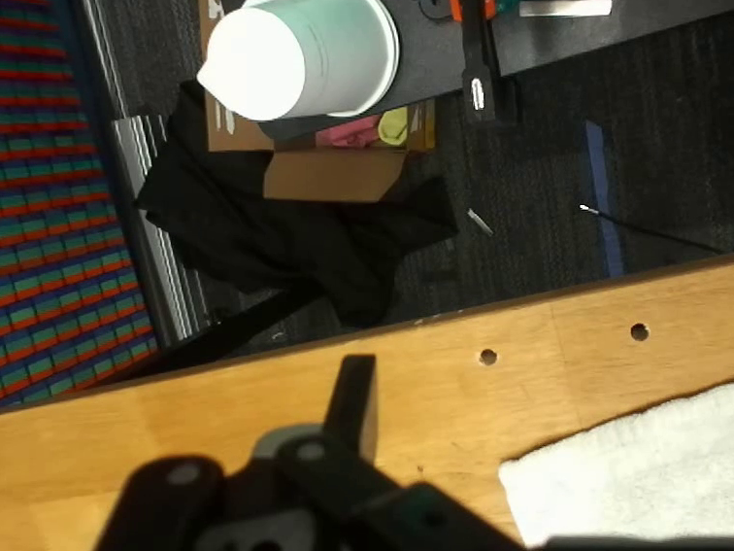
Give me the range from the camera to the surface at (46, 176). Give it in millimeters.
1209 millimeters.
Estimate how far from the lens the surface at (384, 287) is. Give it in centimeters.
118.2 centimeters.
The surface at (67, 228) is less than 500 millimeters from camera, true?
Nope.
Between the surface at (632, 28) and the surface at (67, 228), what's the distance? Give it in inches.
40.4 inches.
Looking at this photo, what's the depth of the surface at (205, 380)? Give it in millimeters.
450 millimeters.
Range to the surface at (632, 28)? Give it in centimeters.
44.2 centimeters.
